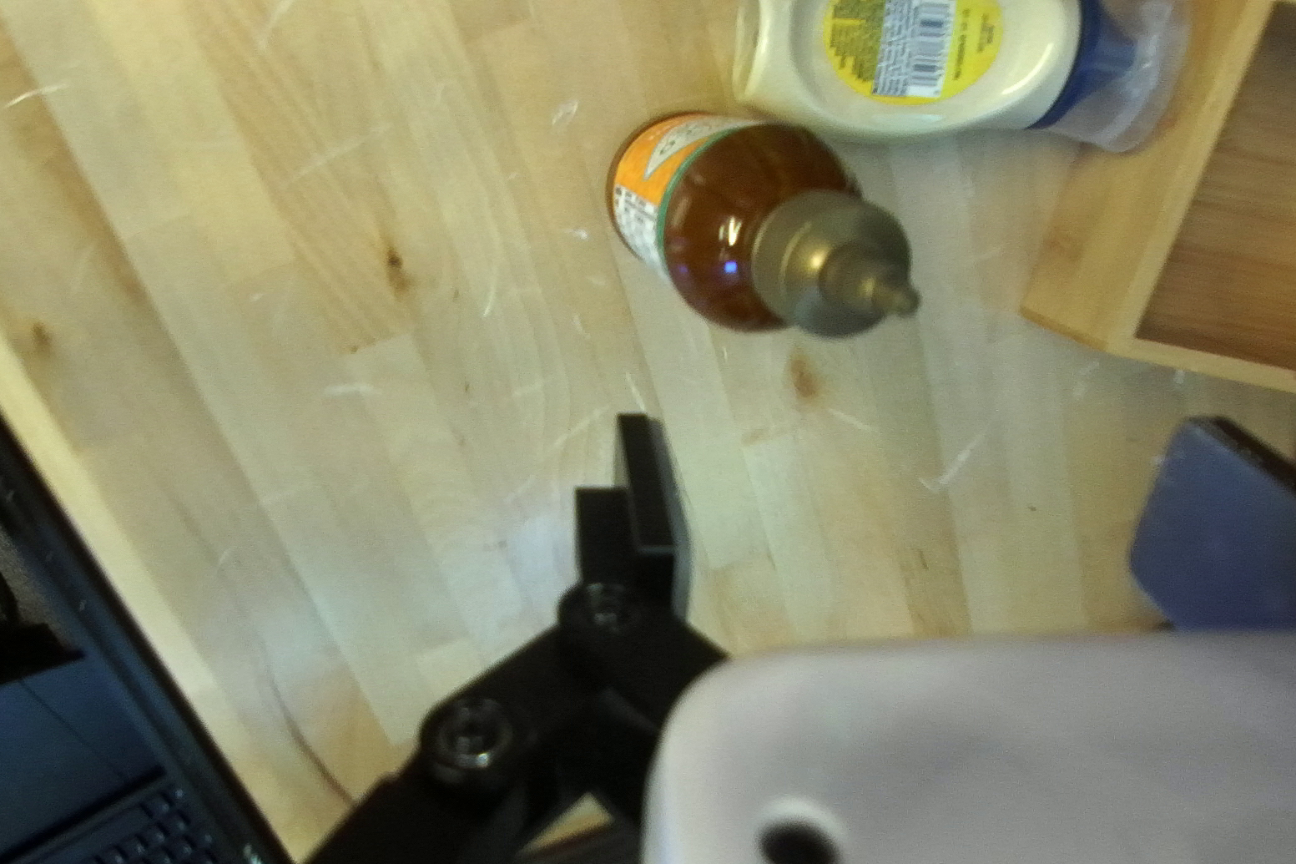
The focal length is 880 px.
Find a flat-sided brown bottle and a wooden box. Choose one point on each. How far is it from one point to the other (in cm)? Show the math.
Flat-sided brown bottle: at (740, 214), depth ≈ 22.0 cm
Wooden box: at (1202, 274), depth ≈ 36.1 cm
Difference in the image plane ≈ 21.9 cm
Depth difference = 36.1 - 22.0 = 14.1 cm
Straight-line distance = √(difference in the image plane² + depth difference²) = √(21.9² + 14.1²) = 26.0 cm
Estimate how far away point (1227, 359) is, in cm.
31.5
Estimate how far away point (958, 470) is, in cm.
39.4
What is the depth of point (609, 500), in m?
0.132
